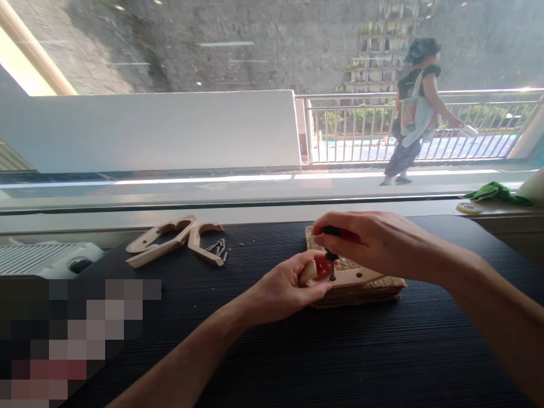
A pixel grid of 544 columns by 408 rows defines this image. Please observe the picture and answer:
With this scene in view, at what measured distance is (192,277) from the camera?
1.198 ft

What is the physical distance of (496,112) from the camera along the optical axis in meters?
1.989

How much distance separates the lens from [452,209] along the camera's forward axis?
0.408 metres

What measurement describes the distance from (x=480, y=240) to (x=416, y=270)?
1.122 ft

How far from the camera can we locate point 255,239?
0.441 m

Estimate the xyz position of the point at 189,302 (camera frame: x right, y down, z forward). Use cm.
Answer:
(-11.2, 19.0, 31.8)

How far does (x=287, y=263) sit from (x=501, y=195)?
627mm

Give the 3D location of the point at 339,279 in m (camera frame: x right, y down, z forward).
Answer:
(0.090, 0.135, 0.245)

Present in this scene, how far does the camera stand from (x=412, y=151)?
60.60 inches

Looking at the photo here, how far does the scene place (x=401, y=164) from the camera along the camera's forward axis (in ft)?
5.555

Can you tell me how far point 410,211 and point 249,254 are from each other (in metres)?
0.404

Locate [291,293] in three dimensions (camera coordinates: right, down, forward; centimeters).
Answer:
(2.2, 12.8, 20.7)

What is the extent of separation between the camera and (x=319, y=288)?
0.220 m

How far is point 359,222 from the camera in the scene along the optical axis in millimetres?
150

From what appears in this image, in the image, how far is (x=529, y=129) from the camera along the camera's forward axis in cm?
206.6
